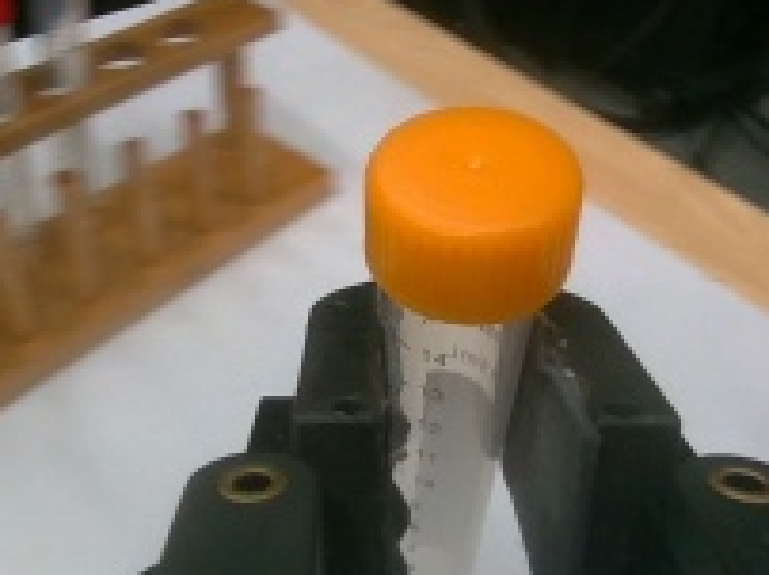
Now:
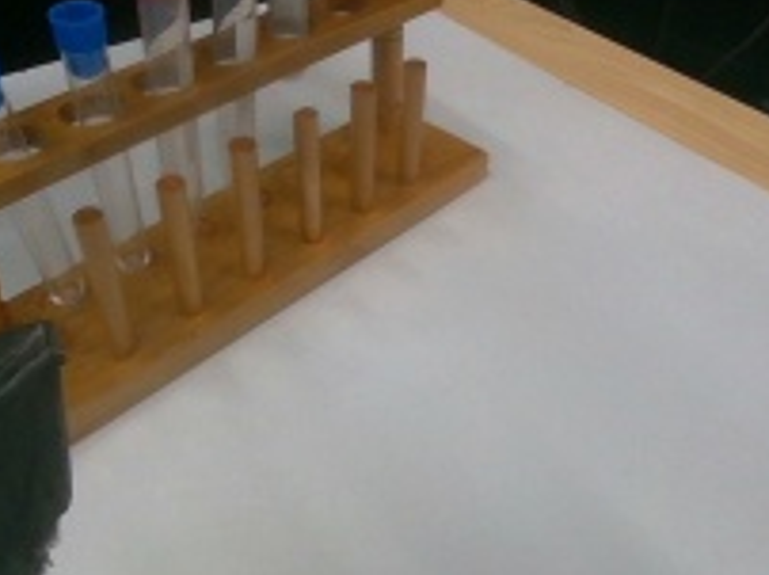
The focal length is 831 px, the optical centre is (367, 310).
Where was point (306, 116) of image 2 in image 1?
[132, 147]
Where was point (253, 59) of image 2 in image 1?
[85, 87]
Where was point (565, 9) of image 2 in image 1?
out of view
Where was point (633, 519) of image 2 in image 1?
hidden
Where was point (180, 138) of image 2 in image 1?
[14, 166]
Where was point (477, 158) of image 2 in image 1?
[322, 176]
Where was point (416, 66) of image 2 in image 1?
[250, 93]
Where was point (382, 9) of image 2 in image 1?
[216, 36]
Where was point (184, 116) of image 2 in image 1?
[12, 146]
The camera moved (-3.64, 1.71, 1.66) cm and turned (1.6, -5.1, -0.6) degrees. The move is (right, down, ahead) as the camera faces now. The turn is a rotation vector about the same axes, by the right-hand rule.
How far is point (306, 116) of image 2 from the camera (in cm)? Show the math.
In image 1: (132, 147)
Lens distortion: small
With the camera's turn undone = (132, 147) rotated by (-1.6, 5.1, 0.6) degrees = (213, 172)
Parallax in x = 213 - 306 = -93 px
Pixels from centre = 213 - 367 = -154 px
Depth = (focal length * move right - pixels from centre * move ahead) / parallax = (831 * (-3.64) - (-154) * 1.66) / (-93) = (-3024.84 - (-255.64)) / (-93) = -2769.2 / (-93) = 29.8 cm
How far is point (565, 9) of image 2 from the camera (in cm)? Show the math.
In image 1: out of view, so can't triangulate
Depth by eye: about 152.9 cm
